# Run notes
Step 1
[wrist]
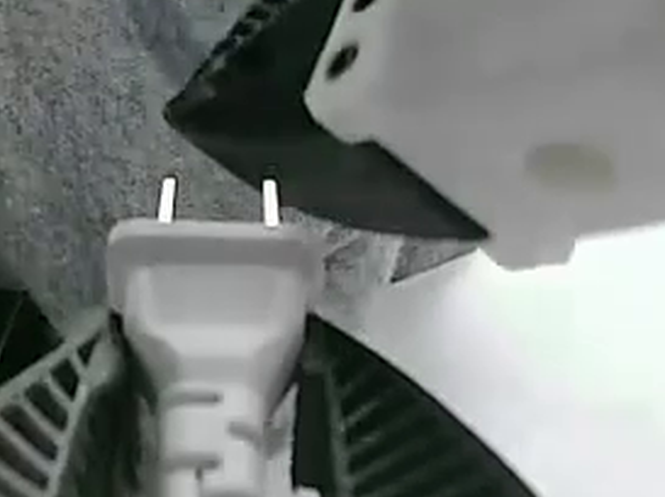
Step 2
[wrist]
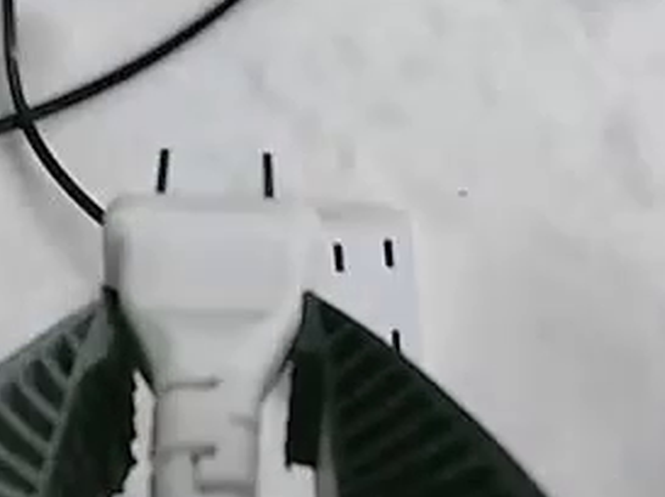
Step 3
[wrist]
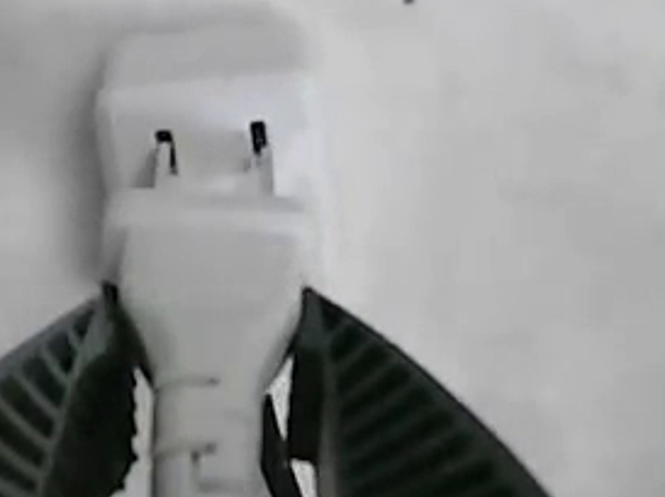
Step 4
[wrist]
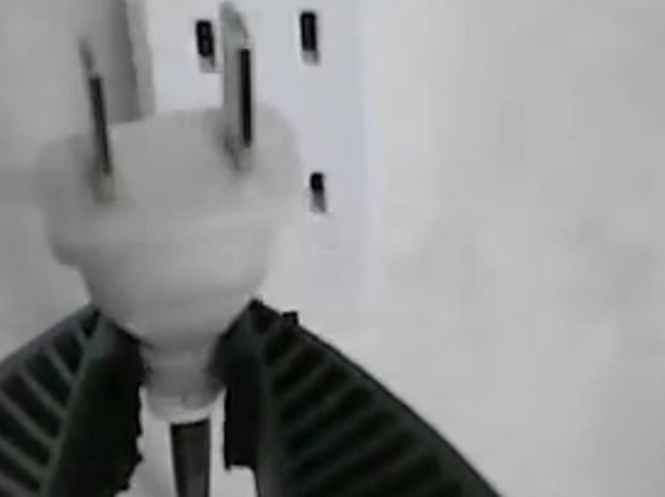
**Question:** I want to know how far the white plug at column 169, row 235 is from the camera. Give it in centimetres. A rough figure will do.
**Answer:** Looks like 11 cm.

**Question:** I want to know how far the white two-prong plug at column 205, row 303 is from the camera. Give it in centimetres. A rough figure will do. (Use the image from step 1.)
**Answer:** The camera is 12 cm from the white two-prong plug at column 205, row 303.

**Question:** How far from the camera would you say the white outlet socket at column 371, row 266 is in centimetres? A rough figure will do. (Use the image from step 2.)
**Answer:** Somewhere near 27 cm.

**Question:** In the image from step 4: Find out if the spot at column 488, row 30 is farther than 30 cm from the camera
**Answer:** no

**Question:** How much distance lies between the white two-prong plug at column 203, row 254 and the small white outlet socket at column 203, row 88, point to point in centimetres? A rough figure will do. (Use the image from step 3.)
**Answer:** 3 cm or so.

